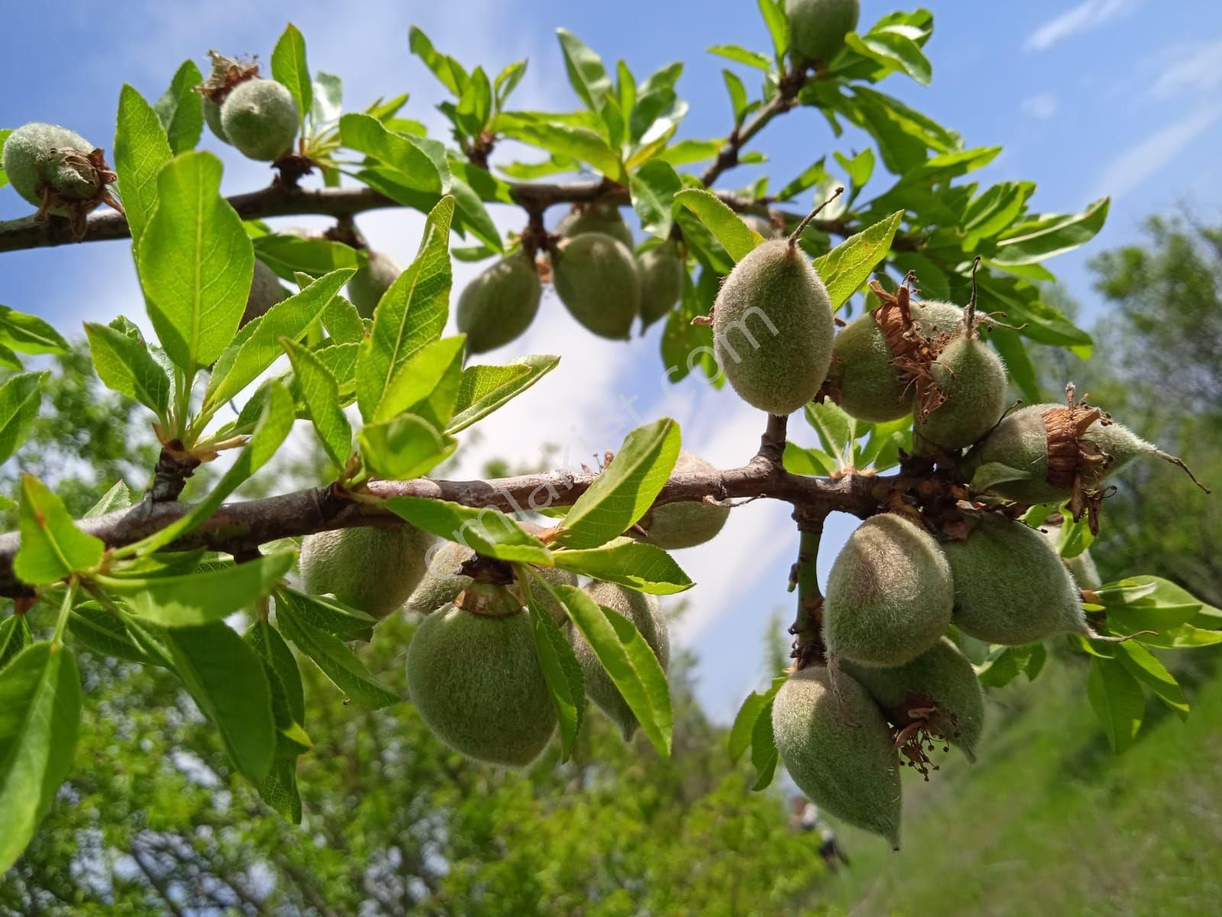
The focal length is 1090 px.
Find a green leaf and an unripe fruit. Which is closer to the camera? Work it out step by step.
Green leaf: at (407, 312), depth: about 14.0 cm
Unripe fruit: at (1054, 455), depth: about 16.5 cm
Comparison: 14.0 < 16.5
Closer to the camera: green leaf
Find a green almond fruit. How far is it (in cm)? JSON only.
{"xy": [838, 750], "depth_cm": 16.5}
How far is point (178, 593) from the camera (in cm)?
11.1
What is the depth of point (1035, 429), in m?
0.166
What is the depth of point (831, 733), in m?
0.166
